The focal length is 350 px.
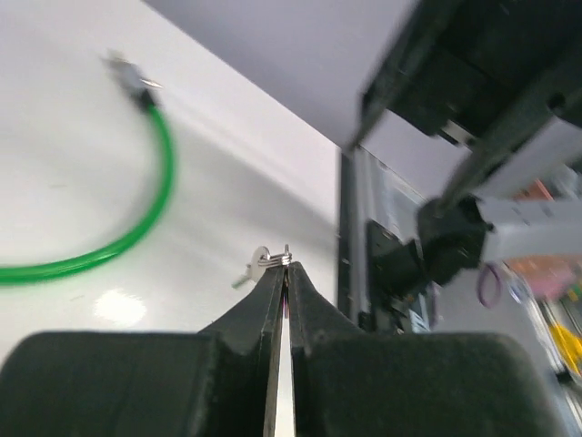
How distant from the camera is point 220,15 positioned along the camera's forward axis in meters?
0.561

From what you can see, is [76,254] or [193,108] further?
[193,108]

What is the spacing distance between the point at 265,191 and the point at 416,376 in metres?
0.412

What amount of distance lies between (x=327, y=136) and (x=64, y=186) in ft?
1.641

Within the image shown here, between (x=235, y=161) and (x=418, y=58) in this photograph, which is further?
(x=235, y=161)

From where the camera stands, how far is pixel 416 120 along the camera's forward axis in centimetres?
23.6

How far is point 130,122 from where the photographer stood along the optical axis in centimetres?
36.4

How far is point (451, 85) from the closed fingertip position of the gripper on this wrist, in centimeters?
15.9

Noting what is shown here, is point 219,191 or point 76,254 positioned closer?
point 76,254

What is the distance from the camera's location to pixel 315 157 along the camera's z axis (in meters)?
0.568

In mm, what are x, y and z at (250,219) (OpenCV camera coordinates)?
(-48, -4, 394)

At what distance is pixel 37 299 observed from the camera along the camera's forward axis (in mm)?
229

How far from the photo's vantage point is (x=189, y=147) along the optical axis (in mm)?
399

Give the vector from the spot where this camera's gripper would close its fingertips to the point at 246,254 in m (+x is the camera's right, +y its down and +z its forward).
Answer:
(-0.044, 0.013, 0.215)

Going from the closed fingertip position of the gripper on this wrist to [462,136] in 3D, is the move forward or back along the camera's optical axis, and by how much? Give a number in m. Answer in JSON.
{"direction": "forward", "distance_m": 0.081}

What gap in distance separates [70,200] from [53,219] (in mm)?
23

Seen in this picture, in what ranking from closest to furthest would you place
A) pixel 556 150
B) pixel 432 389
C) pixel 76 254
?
pixel 432 389 → pixel 76 254 → pixel 556 150

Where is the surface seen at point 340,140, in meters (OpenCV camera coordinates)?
(0.093, -0.163, 0.696)

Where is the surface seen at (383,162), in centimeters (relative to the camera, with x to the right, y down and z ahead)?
(18.5, -12.6, 72.8)

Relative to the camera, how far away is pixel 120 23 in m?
0.448

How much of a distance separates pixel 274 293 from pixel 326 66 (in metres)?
0.580

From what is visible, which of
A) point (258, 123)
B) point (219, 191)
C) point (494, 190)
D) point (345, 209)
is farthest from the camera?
point (494, 190)

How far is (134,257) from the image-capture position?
0.286 metres

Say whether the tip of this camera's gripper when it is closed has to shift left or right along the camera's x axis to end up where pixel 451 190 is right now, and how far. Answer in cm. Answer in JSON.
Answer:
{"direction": "right", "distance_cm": 8.5}

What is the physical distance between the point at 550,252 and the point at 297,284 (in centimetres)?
39.1

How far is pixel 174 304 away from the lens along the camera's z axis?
0.935 feet

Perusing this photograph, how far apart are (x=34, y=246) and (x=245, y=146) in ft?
0.906
